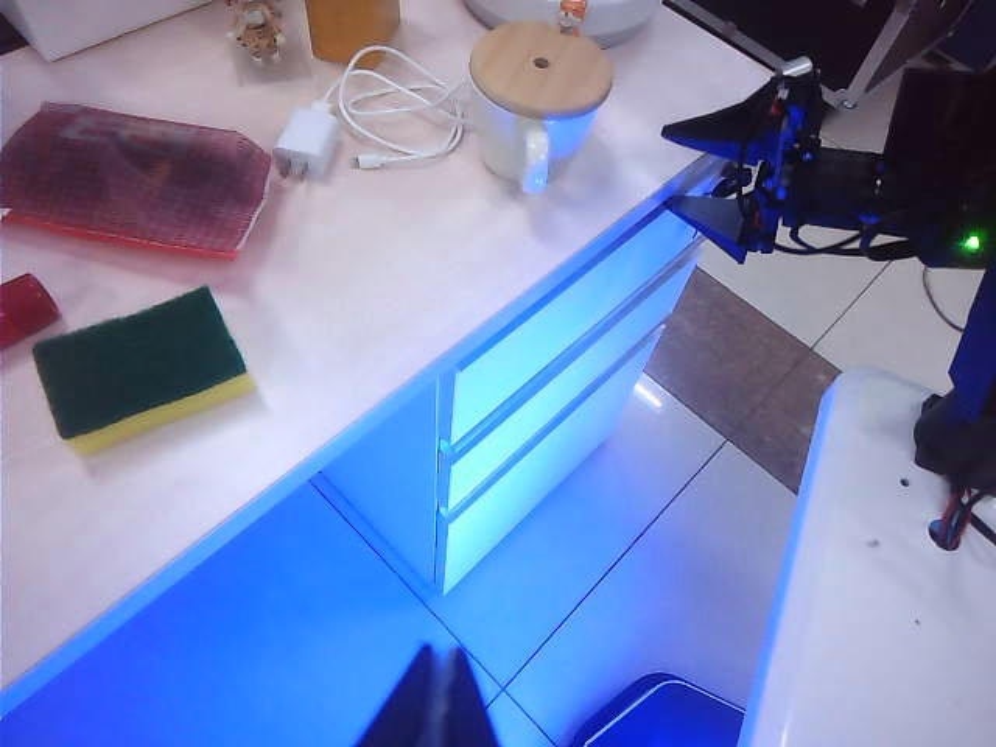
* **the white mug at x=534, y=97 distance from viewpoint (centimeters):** 49.3
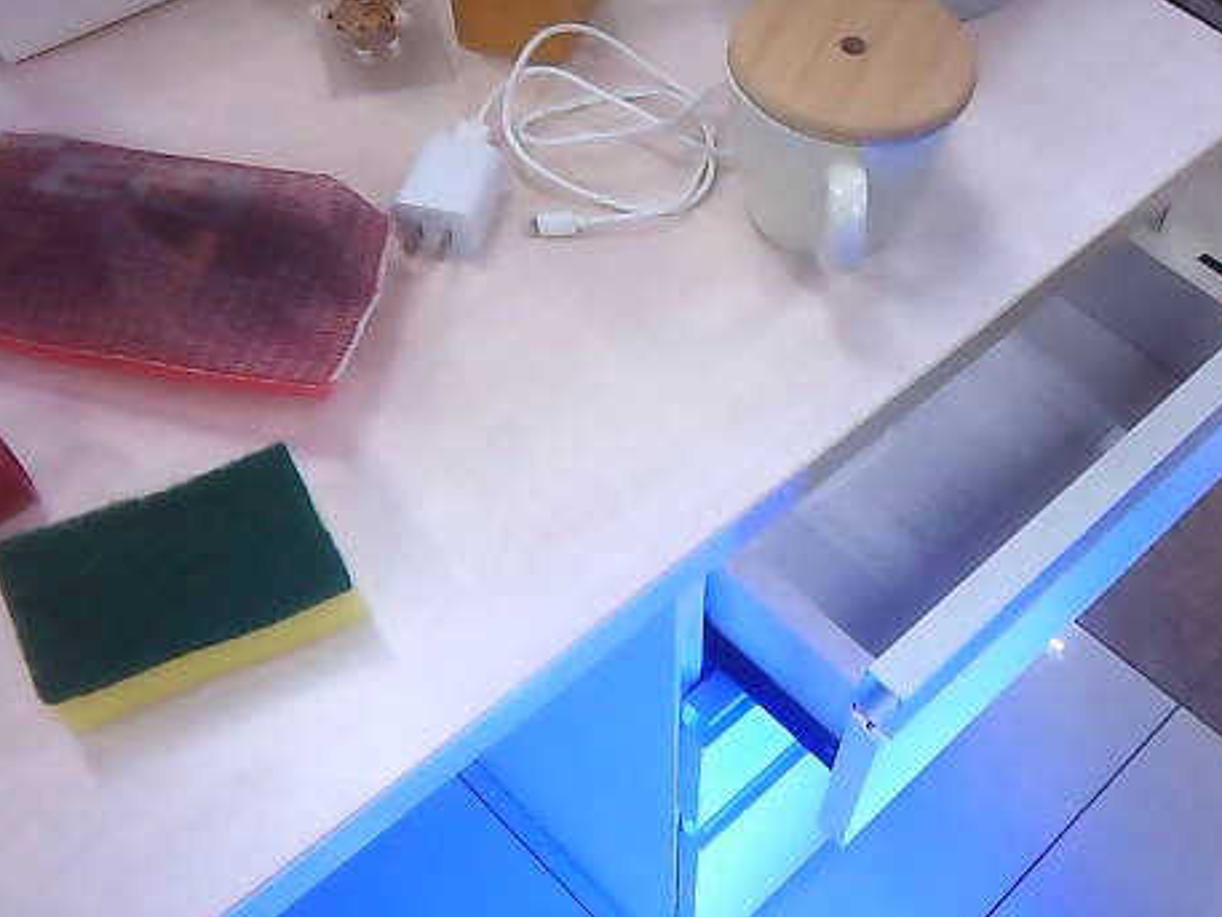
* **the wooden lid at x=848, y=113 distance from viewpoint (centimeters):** 48.5
